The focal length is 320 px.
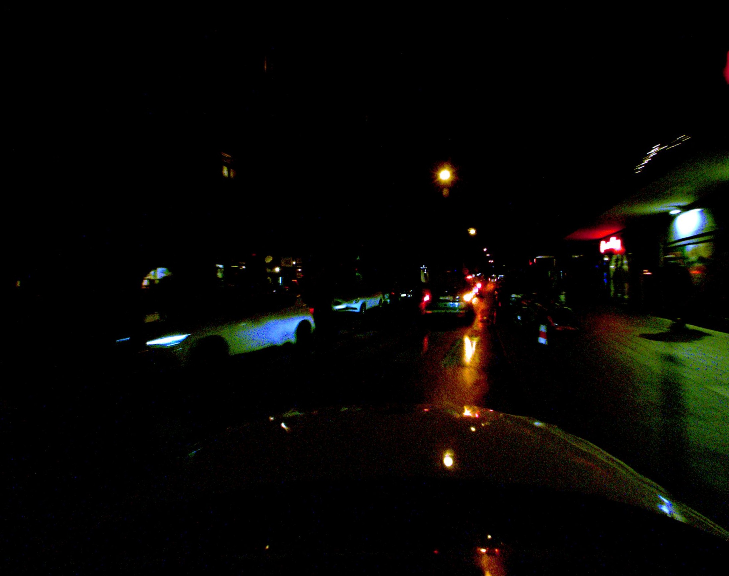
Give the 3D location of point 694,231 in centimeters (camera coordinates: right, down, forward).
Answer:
(917, -156, 848)

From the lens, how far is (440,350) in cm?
704

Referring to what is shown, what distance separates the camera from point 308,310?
853cm

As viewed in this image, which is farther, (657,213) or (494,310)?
(494,310)

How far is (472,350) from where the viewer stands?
703 centimetres

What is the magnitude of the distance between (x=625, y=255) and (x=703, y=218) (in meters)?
7.77

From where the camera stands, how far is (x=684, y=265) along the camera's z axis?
782 centimetres

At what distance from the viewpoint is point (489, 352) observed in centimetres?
675

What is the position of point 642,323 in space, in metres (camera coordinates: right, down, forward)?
(8.04, 1.00, 8.96)

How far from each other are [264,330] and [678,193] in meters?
10.9

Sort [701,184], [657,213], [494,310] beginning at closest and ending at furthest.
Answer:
[701,184]
[657,213]
[494,310]

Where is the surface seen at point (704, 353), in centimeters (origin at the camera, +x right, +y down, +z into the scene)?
(601, 114, 543)

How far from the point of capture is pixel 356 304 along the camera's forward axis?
16188 mm

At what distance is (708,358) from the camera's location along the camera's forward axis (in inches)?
203

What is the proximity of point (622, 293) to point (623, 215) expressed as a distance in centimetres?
612

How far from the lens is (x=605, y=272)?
1623 cm

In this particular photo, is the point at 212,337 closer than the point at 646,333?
Yes

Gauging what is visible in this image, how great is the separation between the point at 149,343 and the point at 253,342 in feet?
5.94

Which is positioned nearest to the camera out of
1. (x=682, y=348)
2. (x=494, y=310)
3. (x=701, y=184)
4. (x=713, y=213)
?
(x=682, y=348)

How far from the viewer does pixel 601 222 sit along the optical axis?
1251cm

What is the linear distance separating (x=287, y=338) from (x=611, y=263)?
665 inches

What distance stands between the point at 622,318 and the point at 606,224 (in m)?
4.97
